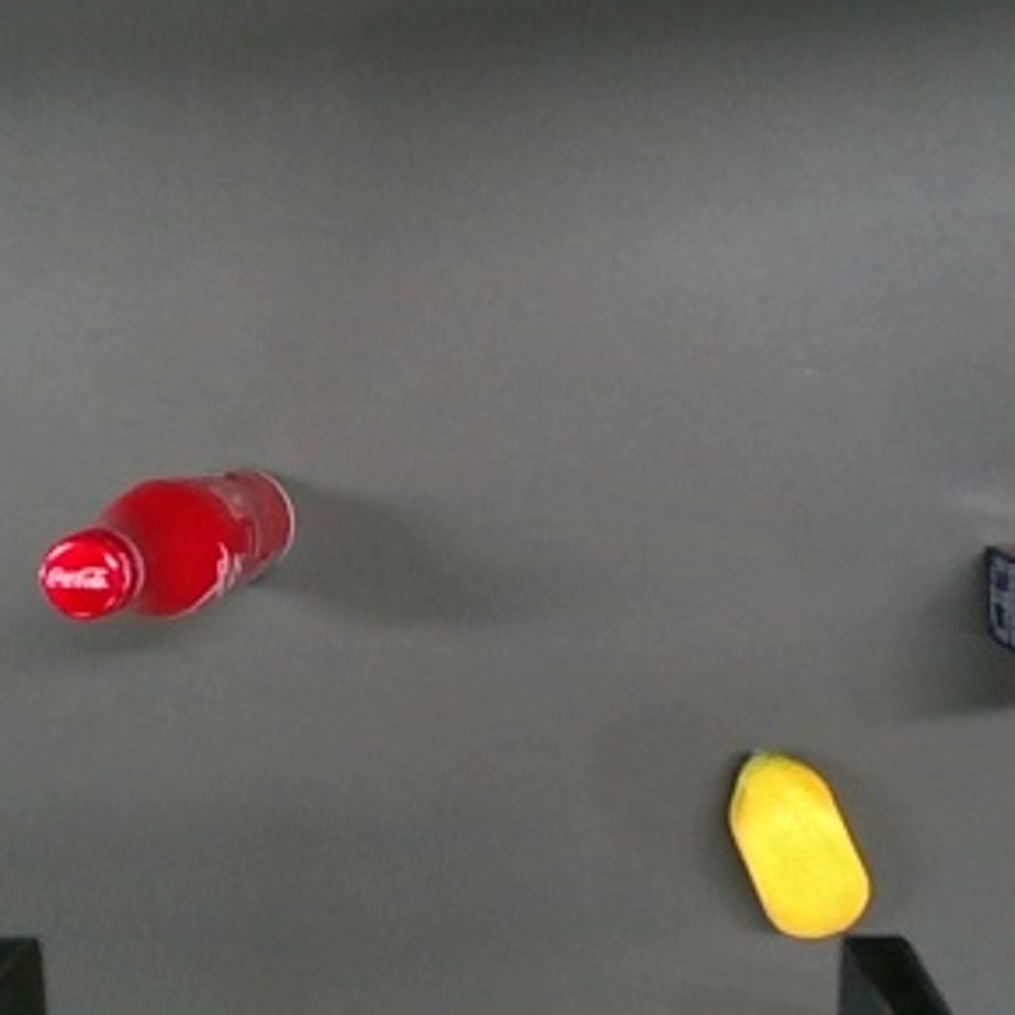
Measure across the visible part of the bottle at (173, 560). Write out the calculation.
Real size ≈ 5.2 cm
Edge pixels: (136, 485), (197, 607)
Apparent size = √((197 − 136)² + (607 − 485)²) = 136 px
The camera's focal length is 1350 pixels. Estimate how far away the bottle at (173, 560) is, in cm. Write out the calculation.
Distance from the camera = focal length × real size / apparent size = 1350 × 5.2 / 136 = 51.6 cm
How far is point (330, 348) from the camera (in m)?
0.595
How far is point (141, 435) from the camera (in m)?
0.600
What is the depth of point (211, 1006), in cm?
61.8
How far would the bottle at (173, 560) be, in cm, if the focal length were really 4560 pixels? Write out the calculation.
Distance from the camera = focal length × real size / apparent size = 4560 × 5.2 / 136 = 174.4 cm
